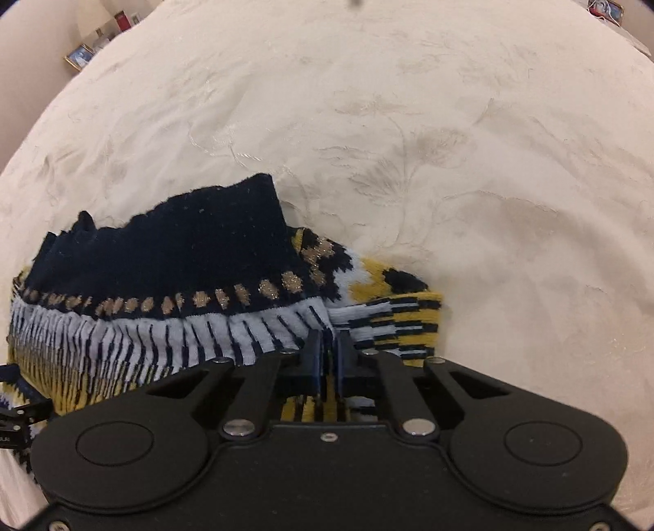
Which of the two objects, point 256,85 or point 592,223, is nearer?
point 592,223

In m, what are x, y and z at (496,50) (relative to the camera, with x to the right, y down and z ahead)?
(0.196, -0.263, 0.253)

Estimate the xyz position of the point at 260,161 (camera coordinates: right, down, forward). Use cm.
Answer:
(-5.4, -7.9, 20.9)

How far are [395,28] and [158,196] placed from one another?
0.349m

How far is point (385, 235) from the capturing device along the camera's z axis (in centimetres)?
16.8

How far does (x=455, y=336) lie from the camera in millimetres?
137

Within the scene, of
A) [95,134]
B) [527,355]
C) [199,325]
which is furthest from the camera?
[95,134]

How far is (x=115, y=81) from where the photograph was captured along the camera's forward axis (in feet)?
1.325

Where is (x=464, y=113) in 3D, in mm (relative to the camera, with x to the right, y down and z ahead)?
(106, -126, 205)

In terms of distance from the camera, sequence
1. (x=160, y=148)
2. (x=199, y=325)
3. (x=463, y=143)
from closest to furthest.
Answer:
(x=199, y=325) < (x=463, y=143) < (x=160, y=148)

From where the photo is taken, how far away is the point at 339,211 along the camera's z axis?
18.0 centimetres

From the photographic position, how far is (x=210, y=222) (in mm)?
171

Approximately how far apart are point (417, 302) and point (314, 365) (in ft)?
0.226

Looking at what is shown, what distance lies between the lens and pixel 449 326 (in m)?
0.140

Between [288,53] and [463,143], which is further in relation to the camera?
[288,53]

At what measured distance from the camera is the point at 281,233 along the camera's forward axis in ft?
0.548

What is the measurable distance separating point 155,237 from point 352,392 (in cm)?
16.4

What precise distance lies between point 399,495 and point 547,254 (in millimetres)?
161

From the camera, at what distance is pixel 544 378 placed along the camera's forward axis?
0.384 ft

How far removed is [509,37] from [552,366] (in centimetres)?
41.9

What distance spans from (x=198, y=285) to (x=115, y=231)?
0.110 metres

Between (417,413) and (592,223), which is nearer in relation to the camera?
(417,413)

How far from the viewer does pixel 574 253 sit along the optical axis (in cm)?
13.9
